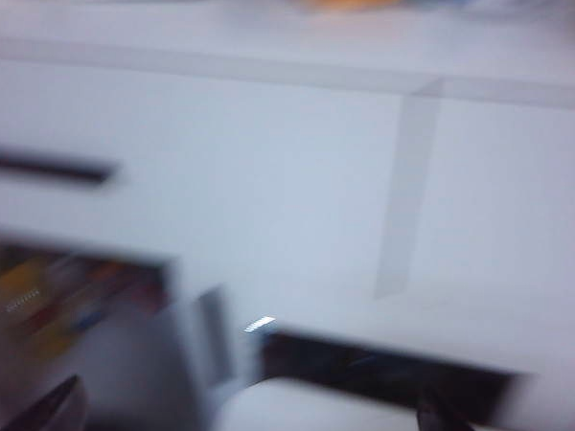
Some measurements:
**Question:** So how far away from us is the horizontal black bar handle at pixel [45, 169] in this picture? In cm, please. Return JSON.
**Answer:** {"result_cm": 36.9}

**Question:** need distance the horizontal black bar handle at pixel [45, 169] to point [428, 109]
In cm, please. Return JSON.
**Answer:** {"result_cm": 30.8}

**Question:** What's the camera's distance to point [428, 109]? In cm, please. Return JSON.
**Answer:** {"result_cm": 26.5}

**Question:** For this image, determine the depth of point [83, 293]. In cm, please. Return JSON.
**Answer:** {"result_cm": 47.2}

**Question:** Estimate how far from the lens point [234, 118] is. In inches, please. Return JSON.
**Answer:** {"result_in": 11.8}

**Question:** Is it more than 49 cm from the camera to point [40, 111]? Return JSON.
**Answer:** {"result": false}

